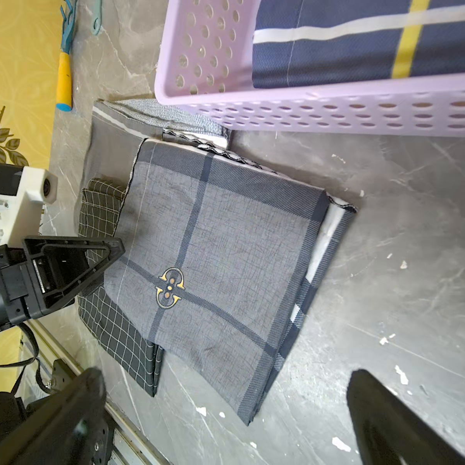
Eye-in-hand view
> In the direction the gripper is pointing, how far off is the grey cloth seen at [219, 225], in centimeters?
Approx. 16.4 cm
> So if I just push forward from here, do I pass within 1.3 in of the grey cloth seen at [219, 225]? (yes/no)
Yes
